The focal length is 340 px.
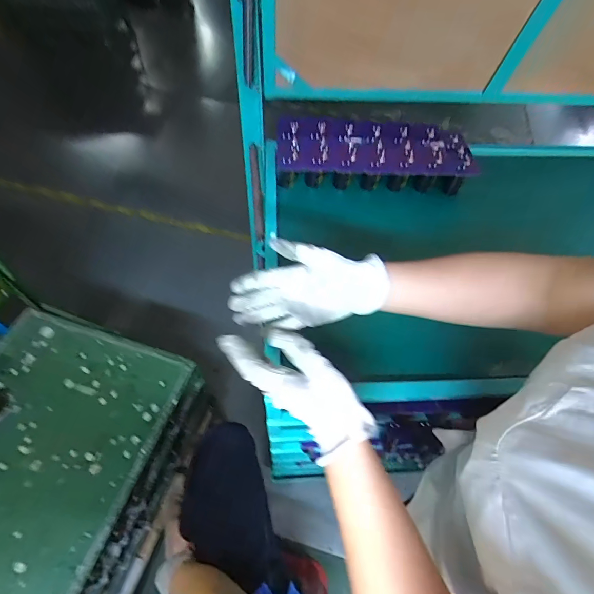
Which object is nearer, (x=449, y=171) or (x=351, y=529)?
(x=351, y=529)

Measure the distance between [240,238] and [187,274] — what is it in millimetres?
354

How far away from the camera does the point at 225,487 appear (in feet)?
2.548

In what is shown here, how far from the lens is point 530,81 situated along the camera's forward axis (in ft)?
2.069

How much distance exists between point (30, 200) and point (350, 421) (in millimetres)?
2028

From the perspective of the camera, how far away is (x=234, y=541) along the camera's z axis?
0.796 metres

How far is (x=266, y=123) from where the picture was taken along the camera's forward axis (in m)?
0.679

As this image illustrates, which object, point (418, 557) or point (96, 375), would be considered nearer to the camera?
point (418, 557)

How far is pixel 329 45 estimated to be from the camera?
23.17 inches

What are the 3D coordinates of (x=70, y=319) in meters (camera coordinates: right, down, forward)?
(-0.681, 0.067, 1.026)

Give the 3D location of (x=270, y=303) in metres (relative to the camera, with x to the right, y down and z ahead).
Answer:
(-0.033, 0.009, 0.425)

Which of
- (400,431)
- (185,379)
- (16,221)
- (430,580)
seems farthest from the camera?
(16,221)

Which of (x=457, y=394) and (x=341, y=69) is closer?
(x=457, y=394)

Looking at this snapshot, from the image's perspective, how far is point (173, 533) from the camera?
924mm

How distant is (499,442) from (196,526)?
810 mm

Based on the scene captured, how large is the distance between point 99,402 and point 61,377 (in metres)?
0.143

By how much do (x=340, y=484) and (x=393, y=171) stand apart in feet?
1.737

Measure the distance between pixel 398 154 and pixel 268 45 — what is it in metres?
0.291

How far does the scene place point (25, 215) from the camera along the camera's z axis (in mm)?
1689

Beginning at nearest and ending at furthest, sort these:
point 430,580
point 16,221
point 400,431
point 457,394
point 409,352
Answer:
point 430,580
point 457,394
point 409,352
point 400,431
point 16,221

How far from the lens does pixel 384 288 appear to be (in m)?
0.401

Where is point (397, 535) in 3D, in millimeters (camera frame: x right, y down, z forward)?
(90, 212, 303)

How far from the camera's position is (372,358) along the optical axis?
0.509 m
